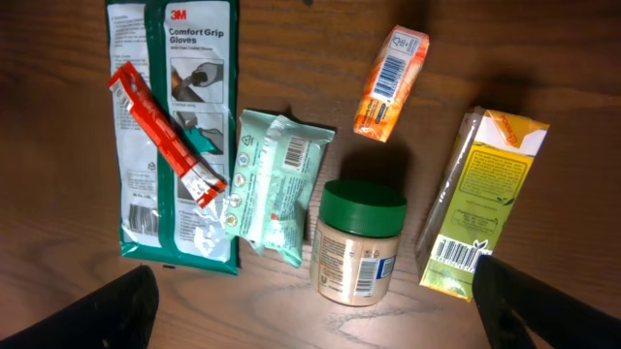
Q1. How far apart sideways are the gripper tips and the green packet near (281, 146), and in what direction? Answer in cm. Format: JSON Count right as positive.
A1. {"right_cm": -2.3}

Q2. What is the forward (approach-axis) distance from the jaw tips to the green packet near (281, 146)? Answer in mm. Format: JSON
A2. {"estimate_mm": 179}

